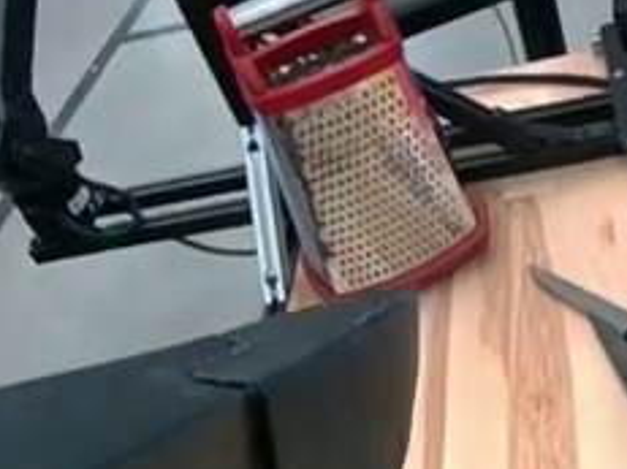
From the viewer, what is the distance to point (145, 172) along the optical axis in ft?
9.078

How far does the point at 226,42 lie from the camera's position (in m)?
0.616

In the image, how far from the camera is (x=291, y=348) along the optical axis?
0.073 metres

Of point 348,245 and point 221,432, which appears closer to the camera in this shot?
point 221,432

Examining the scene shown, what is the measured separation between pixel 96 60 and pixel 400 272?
3.042 m

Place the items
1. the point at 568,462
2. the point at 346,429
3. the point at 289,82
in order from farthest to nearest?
the point at 289,82
the point at 568,462
the point at 346,429

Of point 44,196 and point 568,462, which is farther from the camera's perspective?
point 44,196

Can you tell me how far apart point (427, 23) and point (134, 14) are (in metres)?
2.967

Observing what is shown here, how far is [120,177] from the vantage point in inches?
109.80

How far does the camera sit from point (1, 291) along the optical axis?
254.3 centimetres

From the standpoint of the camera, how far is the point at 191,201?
3.025ft

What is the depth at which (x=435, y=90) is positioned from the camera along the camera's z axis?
75.7 cm

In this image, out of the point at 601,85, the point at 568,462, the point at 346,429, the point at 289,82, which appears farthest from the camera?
the point at 601,85

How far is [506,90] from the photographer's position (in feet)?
2.887

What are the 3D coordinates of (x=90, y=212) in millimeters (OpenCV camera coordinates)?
(-214, -24, 939)

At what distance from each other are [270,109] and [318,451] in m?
0.555

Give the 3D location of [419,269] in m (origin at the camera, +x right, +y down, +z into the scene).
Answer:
(0.086, 0.028, 0.706)

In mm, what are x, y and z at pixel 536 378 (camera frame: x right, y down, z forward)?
(158, 102, 612)

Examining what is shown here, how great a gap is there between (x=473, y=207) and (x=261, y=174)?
0.610ft

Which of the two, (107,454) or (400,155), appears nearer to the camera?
(107,454)

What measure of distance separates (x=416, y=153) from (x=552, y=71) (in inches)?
11.16

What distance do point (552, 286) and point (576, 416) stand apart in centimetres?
12.1

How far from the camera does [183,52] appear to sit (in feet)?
10.906
